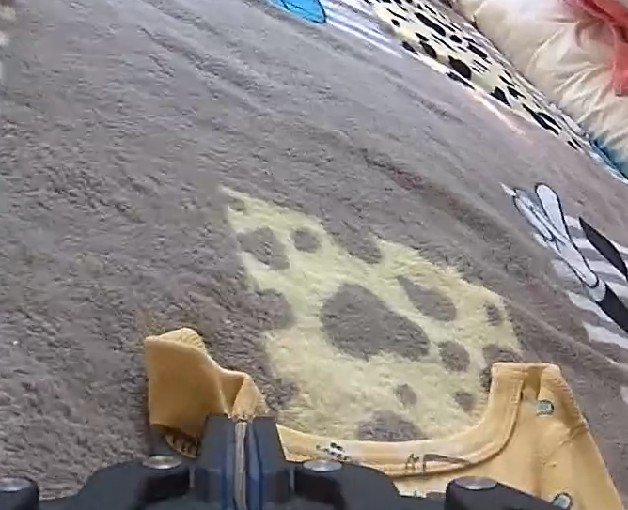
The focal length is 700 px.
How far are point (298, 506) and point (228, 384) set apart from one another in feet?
0.19

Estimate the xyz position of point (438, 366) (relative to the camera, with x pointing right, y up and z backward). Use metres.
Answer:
(0.045, -0.039, -0.246)

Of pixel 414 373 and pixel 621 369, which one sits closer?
pixel 414 373

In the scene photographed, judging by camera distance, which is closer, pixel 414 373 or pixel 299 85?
pixel 414 373

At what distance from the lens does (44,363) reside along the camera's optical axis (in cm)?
14.5

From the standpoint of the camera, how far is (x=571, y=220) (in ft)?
1.61

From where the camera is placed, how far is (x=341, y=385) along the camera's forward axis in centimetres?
20.6

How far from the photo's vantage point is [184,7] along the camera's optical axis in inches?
13.68

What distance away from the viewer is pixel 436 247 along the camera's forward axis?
31.5cm

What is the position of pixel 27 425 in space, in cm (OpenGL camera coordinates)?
(-5.7, -3.5, -13.1)

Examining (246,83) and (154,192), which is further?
(246,83)

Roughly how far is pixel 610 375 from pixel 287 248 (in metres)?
0.20

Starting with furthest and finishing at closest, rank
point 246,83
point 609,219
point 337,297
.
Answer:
point 609,219 > point 246,83 > point 337,297

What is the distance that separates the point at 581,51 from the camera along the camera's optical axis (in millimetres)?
857

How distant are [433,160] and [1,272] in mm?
279

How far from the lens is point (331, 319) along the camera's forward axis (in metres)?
0.23

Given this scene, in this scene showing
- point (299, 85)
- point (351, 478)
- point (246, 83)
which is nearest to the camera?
point (351, 478)

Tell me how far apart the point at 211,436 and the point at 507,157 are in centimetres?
42.5

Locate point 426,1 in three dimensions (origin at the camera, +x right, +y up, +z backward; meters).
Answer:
(0.153, 0.332, -0.877)

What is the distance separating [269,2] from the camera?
1.456 ft

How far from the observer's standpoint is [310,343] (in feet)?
0.69

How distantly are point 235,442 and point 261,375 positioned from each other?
0.06m

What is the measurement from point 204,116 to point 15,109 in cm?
8.6
